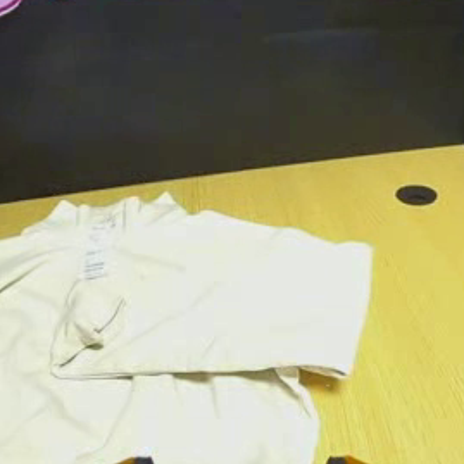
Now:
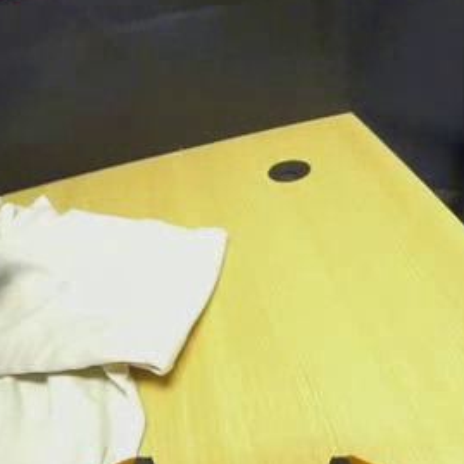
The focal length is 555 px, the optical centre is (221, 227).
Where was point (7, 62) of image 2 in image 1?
[158, 55]
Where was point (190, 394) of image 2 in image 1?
[358, 400]
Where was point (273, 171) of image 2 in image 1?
[400, 194]
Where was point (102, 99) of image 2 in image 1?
[244, 104]
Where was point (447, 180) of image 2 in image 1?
out of view
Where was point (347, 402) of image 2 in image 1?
out of view
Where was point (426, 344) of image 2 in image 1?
out of view
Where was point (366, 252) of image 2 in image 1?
out of view
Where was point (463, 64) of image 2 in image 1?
out of view
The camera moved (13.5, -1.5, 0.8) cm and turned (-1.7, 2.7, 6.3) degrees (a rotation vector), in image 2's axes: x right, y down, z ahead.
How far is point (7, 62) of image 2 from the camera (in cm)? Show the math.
Same point in image 1: (158, 55)
Lens distortion: too large to triangulate
Depth ≈ 64.5 cm
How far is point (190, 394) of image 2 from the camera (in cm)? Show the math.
Same point in image 1: (358, 400)
Lens distortion: too large to triangulate
Depth ≈ 42.9 cm
